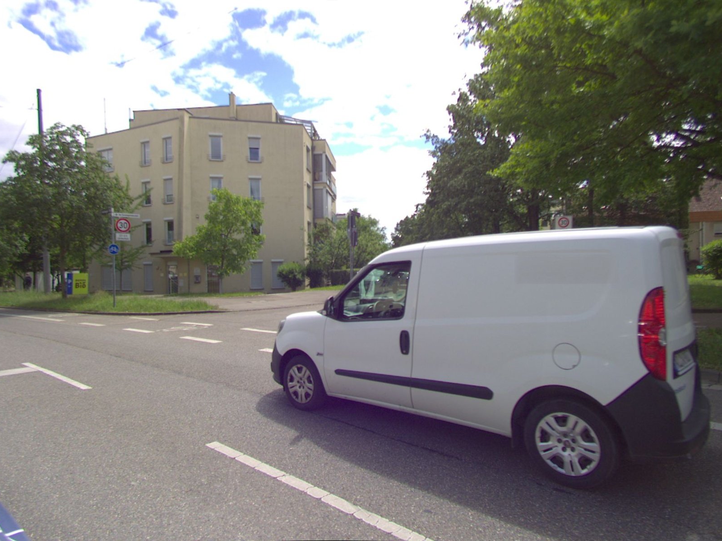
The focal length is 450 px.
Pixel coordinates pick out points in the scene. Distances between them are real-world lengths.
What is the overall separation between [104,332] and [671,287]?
12729mm

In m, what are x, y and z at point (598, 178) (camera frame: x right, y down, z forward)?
(4.19, -1.59, 8.26)

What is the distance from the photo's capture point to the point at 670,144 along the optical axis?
877 cm

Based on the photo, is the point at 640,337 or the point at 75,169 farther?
the point at 75,169

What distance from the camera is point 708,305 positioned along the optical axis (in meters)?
2.72

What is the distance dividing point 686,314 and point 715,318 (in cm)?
13

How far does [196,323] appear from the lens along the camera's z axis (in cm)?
1349

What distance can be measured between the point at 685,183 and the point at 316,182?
100 ft

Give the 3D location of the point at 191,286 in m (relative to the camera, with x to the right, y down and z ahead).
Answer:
(-11.87, 1.07, 30.83)

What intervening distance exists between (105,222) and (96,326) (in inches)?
333

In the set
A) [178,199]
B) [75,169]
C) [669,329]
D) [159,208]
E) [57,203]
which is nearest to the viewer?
[669,329]

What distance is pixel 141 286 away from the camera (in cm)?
3261

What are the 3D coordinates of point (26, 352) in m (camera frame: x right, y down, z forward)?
(-6.78, 1.62, 8.75)

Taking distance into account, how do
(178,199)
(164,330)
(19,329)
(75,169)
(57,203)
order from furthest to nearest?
(178,199) > (75,169) > (57,203) > (19,329) > (164,330)

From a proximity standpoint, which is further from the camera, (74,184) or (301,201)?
(301,201)

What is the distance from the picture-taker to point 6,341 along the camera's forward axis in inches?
412

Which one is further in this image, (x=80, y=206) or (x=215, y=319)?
(x=80, y=206)

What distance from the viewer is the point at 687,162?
393 inches

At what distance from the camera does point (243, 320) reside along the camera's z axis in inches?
556

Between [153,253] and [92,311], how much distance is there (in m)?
15.6

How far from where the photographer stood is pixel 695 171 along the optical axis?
973 centimetres

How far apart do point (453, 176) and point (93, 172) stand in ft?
90.0

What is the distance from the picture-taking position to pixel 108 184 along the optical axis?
20557 millimetres
